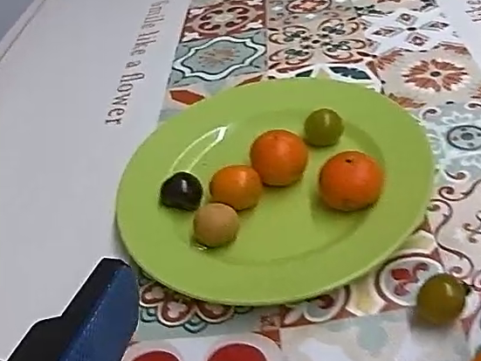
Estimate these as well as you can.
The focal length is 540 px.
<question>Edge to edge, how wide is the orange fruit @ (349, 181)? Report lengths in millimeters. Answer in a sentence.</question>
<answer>Measured across, the orange fruit @ (349, 181) comes to 40 mm.</answer>
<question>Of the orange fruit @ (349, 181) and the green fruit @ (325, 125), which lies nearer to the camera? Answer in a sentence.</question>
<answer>The orange fruit @ (349, 181) and the green fruit @ (325, 125) differ in depth, and the closer of them is the orange fruit.</answer>
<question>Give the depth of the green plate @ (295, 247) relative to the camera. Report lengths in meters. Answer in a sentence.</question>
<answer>Measured from the camera, the green plate @ (295, 247) is 0.322 m away.</answer>
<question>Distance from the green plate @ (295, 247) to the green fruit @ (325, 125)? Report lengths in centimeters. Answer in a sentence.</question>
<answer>The green fruit @ (325, 125) and the green plate @ (295, 247) sit about 10.1 cm from each other.</answer>
